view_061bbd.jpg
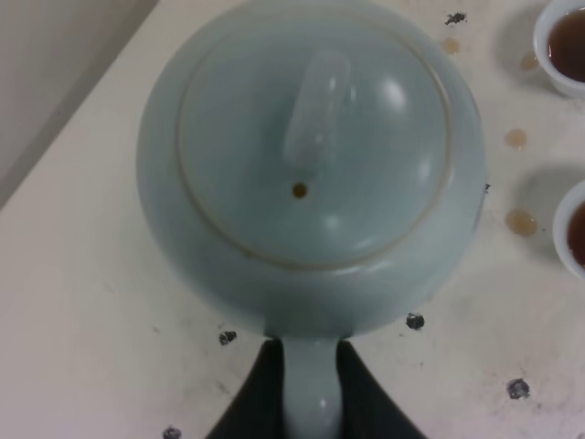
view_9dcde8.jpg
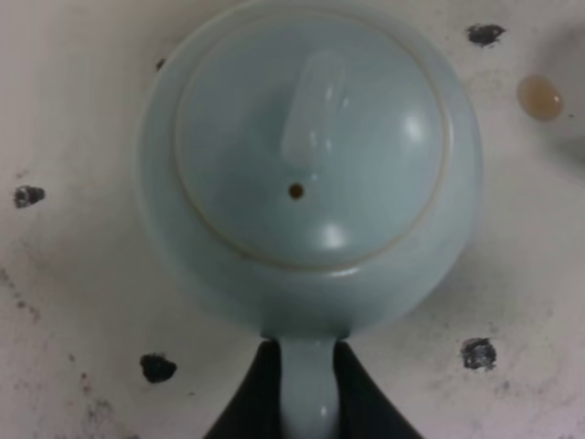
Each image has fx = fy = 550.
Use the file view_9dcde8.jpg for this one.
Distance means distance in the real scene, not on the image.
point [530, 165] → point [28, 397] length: 18.7 cm.
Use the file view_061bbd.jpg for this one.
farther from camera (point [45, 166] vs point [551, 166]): Point [45, 166].
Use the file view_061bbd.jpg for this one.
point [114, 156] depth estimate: 39.6 cm.
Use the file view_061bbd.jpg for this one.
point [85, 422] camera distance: 35.2 cm.
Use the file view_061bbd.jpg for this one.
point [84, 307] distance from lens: 37.2 cm.
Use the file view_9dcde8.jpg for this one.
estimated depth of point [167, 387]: 18.8 cm.
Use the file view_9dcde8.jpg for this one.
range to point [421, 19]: 19.8 cm.
